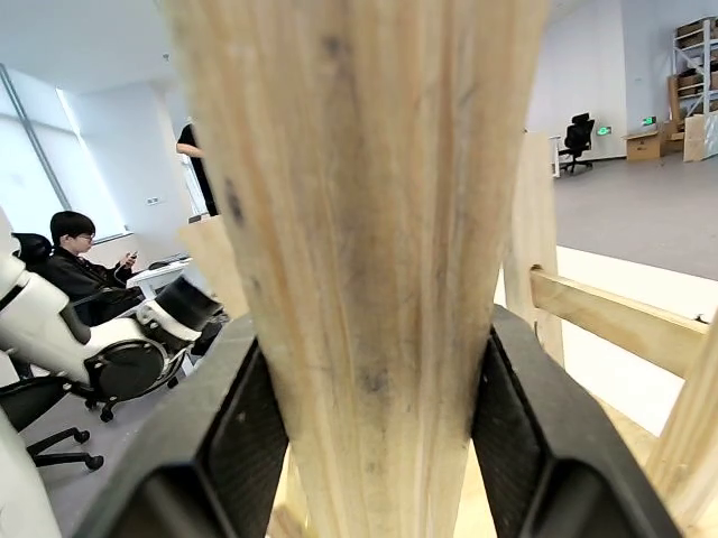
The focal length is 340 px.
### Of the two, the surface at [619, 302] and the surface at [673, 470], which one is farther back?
The surface at [619, 302], by depth.

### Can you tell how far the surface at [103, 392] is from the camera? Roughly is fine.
Approximately 13 inches.

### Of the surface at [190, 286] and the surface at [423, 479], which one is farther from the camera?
The surface at [190, 286] is farther.

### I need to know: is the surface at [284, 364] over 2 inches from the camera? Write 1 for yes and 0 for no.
1

